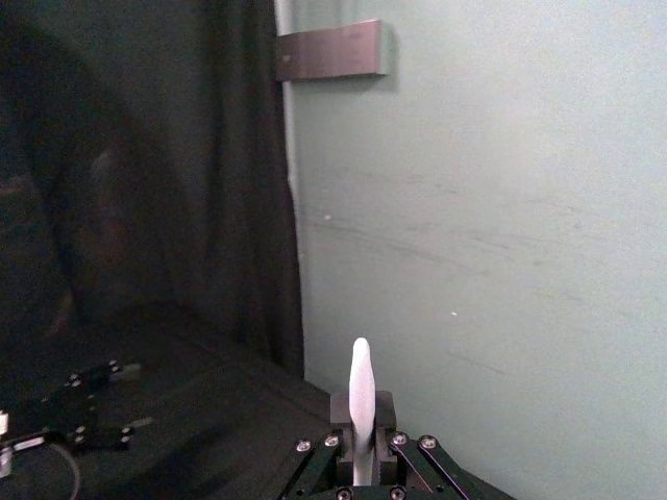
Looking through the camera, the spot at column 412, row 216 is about 80.8 centimeters away.
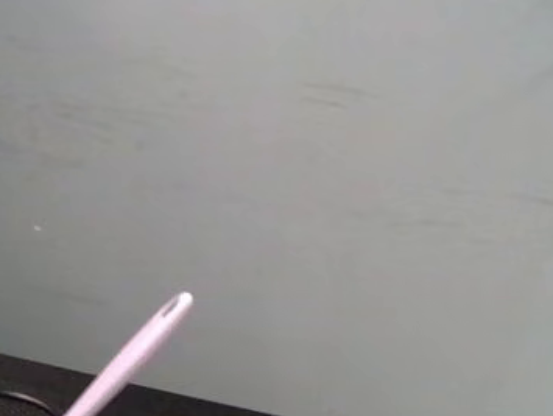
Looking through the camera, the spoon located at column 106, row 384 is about 25.3 centimeters away.
